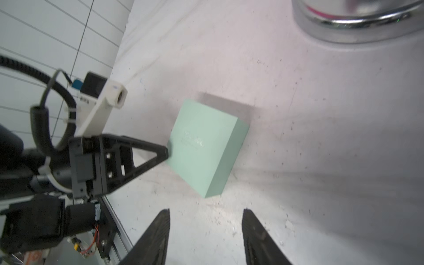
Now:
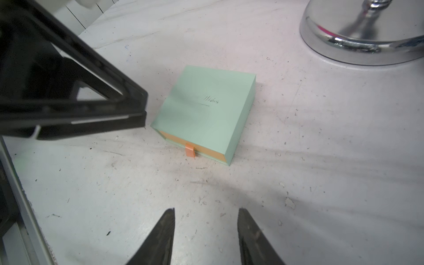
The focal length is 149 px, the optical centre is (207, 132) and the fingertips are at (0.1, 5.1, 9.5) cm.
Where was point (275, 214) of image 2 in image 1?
[277, 235]
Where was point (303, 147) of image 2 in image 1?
[301, 167]
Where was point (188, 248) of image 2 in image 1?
[213, 259]
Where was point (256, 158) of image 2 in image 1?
[256, 180]
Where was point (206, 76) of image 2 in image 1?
[196, 114]
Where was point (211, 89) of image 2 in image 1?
[200, 130]
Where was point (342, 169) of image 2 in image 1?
[342, 189]
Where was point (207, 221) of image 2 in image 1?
[223, 238]
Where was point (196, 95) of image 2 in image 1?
[190, 137]
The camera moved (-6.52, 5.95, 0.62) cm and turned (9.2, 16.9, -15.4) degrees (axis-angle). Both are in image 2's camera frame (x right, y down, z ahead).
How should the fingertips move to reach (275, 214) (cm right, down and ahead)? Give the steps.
In image 1: (277, 235)
Lens distortion: small
Corrected for the turn = (277, 235) rotated by (-9.2, -16.9, 15.4) degrees = (201, 277)
Disparity in x = 201 − 275 = -74 px
Pixels from centre = 201 − 207 = -6 px
Depth = (focal length × move right − pixels from centre × move ahead) ÷ disparity = (149 × (-6.52) − (-6) × 0.62) ÷ (-74) = (-971.48 − (-3.72)) ÷ (-74) = -967.76 ÷ (-74) = 13.1 cm
Right of the camera ≈ 6.0 cm
Down from the camera ≈ 6.8 cm
Offset = (right, down, depth) − fingertips = (6.0, 6.8, 13.1) − (0.1, 5.1, 9.5) = (5.9, 1.7, 3.6) cm
Between the fingers? no
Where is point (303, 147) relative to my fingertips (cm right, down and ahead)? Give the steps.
In image 1: (301, 167)
Lens distortion: small
Corrected for the turn = (301, 167) rotated by (-9.2, -16.9, 15.4) degrees = (238, 205)
Disparity in x = 238 − 303 = -65 px
Pixels from centre = 238 − 207 = 31 px
Depth = (focal length × move right − pixels from centre × move ahead) ÷ disparity = (149 × (-6.52) − 31 × 0.62) ÷ (-65) = (-971.48 − 19.22) ÷ (-65) = -990.7 ÷ (-65) = 15.2 cm
Right of the camera = (x − centre x) × depth ÷ focal length = (303 − 207) × 15.2 ÷ 149 = 9.8 cm
Down from the camera = (y − centre y) × depth ÷ focal length = (147 − 132) × 15.2 ÷ 149 = 1.5 cm
Offset = (right, down, depth) − fingertips = (9.8, 1.5, 15.2) − (0.1, 5.1, 9.5) = (9.7, -3.6, 5.7) cm
Between the fingers? no
